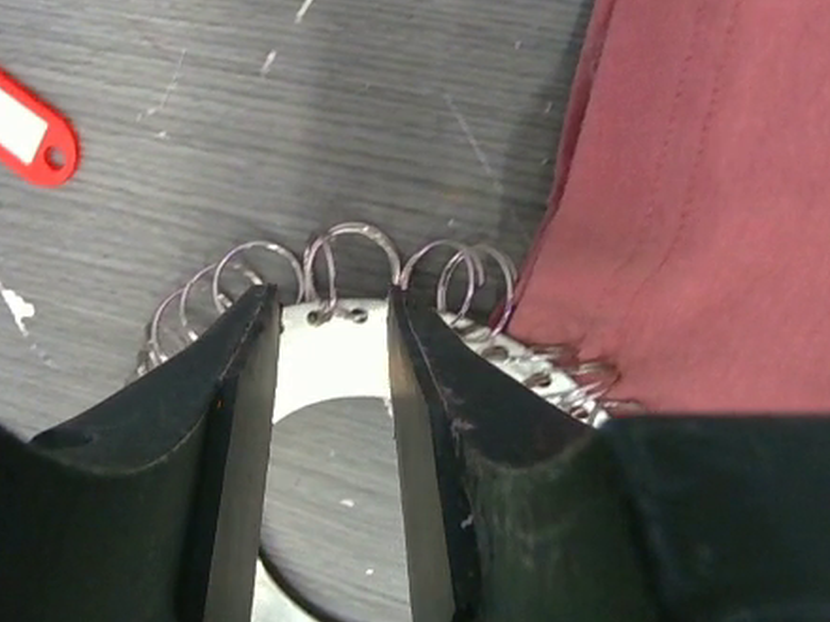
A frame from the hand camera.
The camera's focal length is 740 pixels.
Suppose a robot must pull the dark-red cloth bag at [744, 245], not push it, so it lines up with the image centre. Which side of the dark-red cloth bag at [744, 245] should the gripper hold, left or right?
left
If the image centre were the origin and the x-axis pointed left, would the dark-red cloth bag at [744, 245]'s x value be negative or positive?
negative
